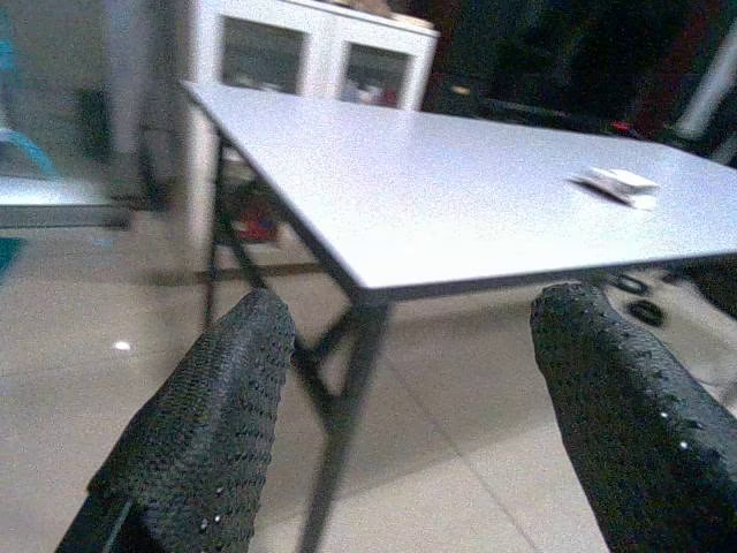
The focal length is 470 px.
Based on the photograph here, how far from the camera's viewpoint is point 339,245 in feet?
1.41

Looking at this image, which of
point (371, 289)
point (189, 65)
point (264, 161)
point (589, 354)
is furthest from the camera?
point (189, 65)

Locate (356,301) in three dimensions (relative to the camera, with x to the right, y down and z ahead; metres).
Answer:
(-0.016, 0.021, 0.391)

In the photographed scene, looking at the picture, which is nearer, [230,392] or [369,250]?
[230,392]

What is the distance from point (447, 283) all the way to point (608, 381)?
1.164ft

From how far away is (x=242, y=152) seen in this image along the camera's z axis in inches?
23.44

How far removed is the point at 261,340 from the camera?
0.08m

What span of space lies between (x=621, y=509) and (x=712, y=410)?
1.9cm

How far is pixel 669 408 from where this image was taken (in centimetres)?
6.2

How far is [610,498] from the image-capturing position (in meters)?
0.07

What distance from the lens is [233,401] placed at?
0.07 meters

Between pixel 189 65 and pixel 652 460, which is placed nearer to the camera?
pixel 652 460

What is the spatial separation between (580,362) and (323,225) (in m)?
0.39

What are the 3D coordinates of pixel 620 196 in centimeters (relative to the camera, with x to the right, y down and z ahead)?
(40.5, -13.2, 77.3)

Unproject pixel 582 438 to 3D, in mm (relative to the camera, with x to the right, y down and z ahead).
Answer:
(35, 27, 79)

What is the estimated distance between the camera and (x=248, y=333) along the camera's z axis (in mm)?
81

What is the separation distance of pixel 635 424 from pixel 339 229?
16.00 inches

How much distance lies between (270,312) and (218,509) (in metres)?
0.04

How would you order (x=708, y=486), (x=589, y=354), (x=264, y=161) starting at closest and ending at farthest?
(x=708, y=486)
(x=589, y=354)
(x=264, y=161)

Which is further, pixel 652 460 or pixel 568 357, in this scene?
pixel 568 357

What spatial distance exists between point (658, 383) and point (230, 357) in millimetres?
63

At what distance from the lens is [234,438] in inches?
2.61

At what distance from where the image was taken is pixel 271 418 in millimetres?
82
